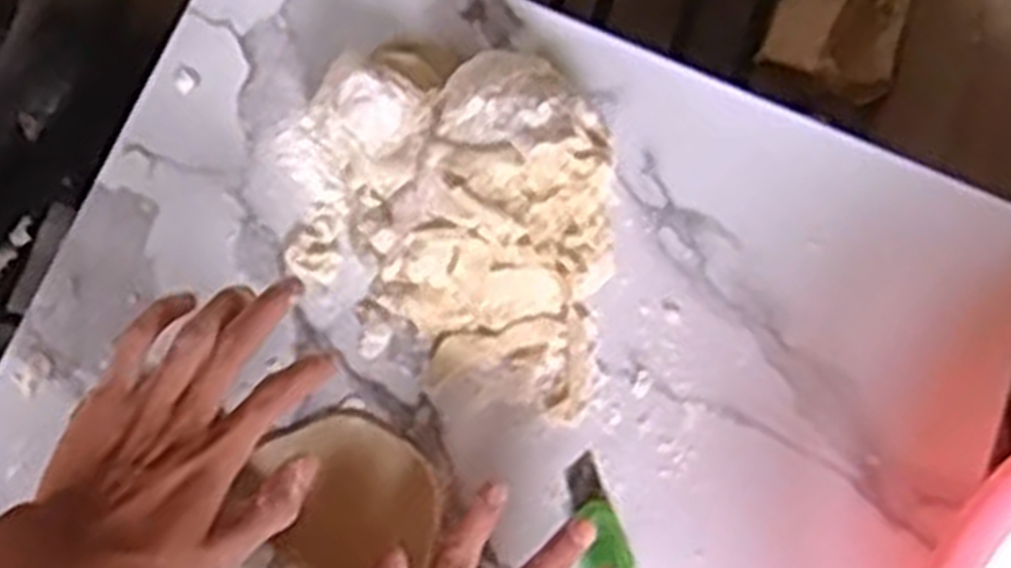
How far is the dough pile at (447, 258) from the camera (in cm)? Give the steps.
Endpoints: (491, 47), (491, 398)
True span ≈ 18.0 cm
Apparent span = 398 - 47 = 351 px
Focal length ≈ 1270 px
Distance = focal length · true span / apparent span = 1270 · 18.0 / 351 = 65.1 cm
